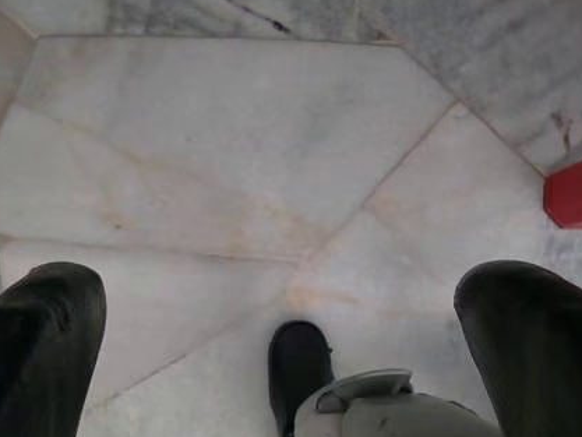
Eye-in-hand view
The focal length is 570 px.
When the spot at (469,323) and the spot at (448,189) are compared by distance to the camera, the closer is the spot at (469,323).
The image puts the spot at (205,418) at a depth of sixty-two centimetres.
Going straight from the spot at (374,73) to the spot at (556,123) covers twenty-two centimetres.
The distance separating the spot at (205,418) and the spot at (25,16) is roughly fifty centimetres.
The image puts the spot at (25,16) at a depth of sixty-four centimetres.
